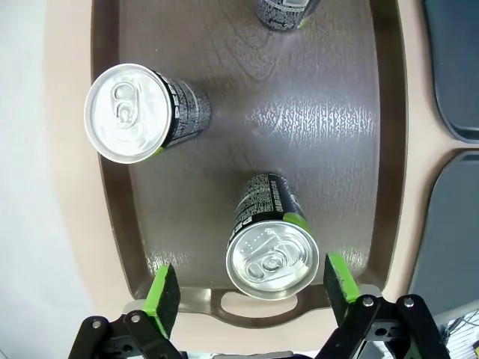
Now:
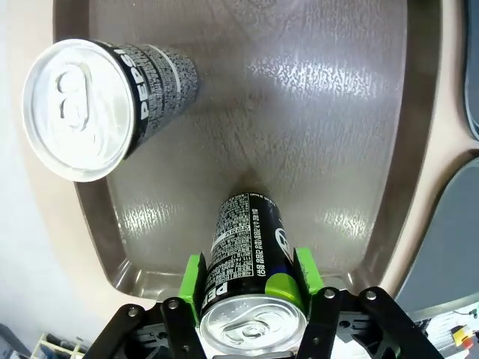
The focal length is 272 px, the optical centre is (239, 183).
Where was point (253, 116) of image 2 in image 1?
[256, 136]
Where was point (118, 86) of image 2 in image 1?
[159, 95]
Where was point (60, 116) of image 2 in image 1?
[116, 115]
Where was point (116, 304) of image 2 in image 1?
hidden
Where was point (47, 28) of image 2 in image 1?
[81, 67]
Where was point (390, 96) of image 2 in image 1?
[370, 110]
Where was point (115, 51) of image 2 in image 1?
[157, 73]
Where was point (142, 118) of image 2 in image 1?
[176, 117]
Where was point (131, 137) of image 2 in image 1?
[168, 129]
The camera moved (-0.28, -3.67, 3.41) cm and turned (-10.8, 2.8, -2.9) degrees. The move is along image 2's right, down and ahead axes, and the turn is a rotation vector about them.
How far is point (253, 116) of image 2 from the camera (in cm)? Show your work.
Same point in image 1: (256, 136)
Lens distortion: small
Corrected for the turn = (256, 136) rotated by (10.8, -2.8, 2.9) degrees = (247, 82)
Disparity in y = 82 − 116 = -34 px
Pixels from centre = 82 − 183 = -101 px
Depth = (focal length × move down − pixels from centre × move ahead) / disparity = (272 × (-3.67) − (-101) × 3.41) / (-34) = (-998.24 − (-344.41)) / (-34) = -653.83 / (-34) = 19.2 cm
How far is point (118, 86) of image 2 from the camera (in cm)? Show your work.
Same point in image 1: (159, 95)
Lens distortion: too large to triangulate
Estimated depth ≈ 7.8 cm
